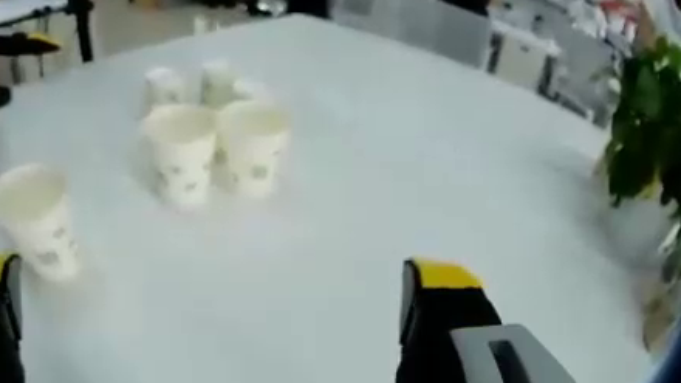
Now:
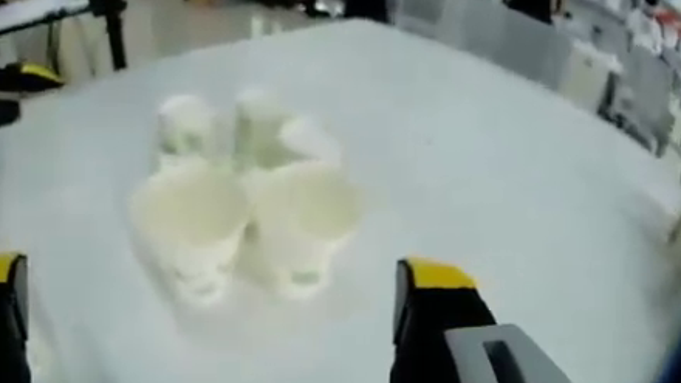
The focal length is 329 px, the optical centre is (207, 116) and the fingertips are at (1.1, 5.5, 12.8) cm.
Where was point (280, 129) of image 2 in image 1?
[236, 84]
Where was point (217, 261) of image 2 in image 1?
[201, 161]
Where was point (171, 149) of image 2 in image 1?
[156, 101]
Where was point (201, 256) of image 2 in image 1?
[191, 154]
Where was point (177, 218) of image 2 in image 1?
[173, 133]
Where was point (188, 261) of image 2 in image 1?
[182, 158]
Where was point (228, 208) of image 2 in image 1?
[205, 127]
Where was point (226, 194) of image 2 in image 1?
[204, 119]
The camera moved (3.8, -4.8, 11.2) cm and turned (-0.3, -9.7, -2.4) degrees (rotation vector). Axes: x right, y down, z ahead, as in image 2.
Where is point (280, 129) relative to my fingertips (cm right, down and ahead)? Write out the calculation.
Same point in image 1: (236, 84)
Lens distortion: small
Without the rotation = (236, 84) rotated by (0.3, 9.7, 2.4) degrees = (295, 84)
Shift in y = 84 − 129 = -45 px
Pixels from centre = 84 − 116 = -32 px
Depth = (focal length × move down − pixels from centre × move ahead) / shift = (329 × (-4.8) − (-32) × 11.2) / (-45) = (-1579.2 − (-358.4)) / (-45) = -1220.8 / (-45) = 27.1 cm
Right of the camera = (x − centre x) × depth / focal length = (280 − 207) × 27.1 / 329 = 6.0 cm
Down from the camera = (y − centre y) × depth / focal length = (129 − 116) × 27.1 / 329 = 1.1 cm
From the fingertips = (right, down, depth) − fingertips = (6.0, 1.1, 27.1) − (1.1, 5.5, 12.8) = (4.9, -4.4, 14.3) cm
Would the fingertips close on that exact spot? no
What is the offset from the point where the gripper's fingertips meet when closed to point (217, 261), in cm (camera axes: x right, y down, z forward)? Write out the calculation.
Same point in image 1: (201, 161)
Lens distortion: too large to triangulate
Depth ≈ 18.5 cm
Right of the camera ≈ 0.6 cm
Down from the camera ≈ 8.8 cm
From the fingertips = (right, down, depth) − fingertips = (0.6, 8.8, 18.5) − (1.1, 5.5, 12.8) = (-0.5, 3.3, 5.7) cm
Would the fingertips close on that exact spot? no
